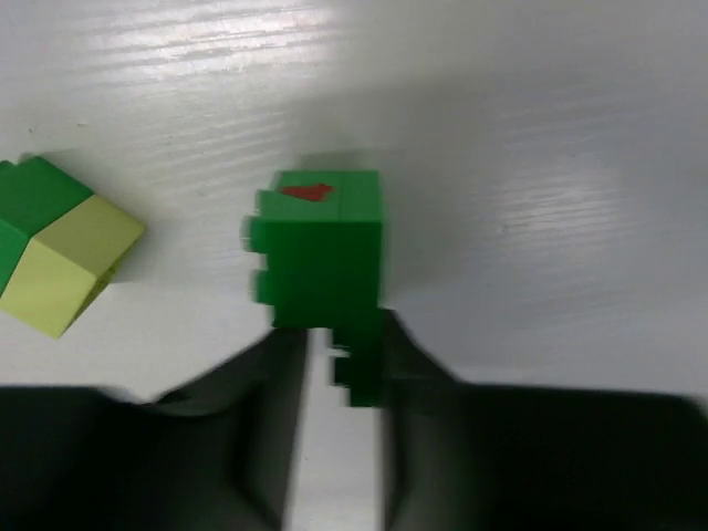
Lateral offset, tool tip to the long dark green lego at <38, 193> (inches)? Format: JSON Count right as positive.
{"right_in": -3.3}
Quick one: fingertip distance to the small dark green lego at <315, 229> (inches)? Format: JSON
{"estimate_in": 2.1}
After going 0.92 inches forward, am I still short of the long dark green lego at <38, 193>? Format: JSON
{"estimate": false}
